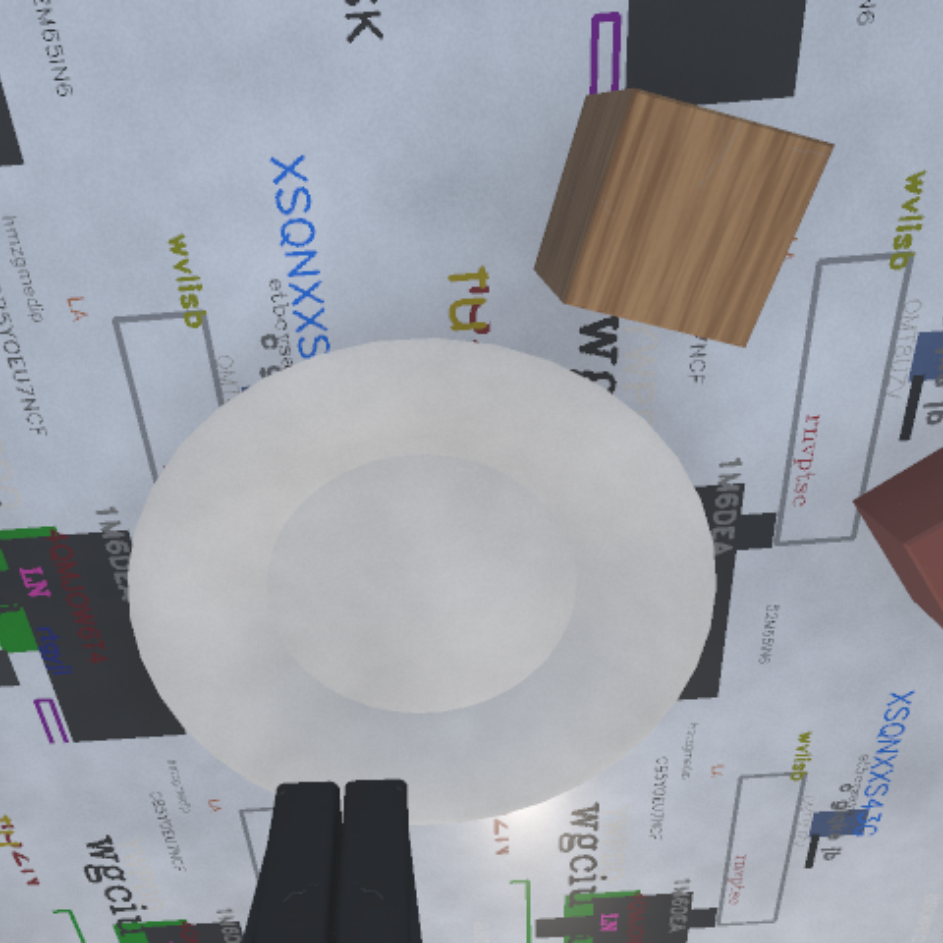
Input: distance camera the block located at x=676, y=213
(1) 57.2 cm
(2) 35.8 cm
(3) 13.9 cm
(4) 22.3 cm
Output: (3) 13.9 cm
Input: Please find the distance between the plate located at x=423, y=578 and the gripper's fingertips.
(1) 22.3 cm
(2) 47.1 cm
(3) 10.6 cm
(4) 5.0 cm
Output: (3) 10.6 cm
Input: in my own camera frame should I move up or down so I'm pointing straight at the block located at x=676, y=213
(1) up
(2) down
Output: (1) up
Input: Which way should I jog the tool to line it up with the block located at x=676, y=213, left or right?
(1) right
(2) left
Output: (1) right
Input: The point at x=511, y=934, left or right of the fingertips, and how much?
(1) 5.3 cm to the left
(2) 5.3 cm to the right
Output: (2) 5.3 cm to the right
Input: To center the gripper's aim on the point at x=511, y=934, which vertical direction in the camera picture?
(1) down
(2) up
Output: (1) down
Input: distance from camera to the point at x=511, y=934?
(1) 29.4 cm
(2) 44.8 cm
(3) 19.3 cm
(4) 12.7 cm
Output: (1) 29.4 cm
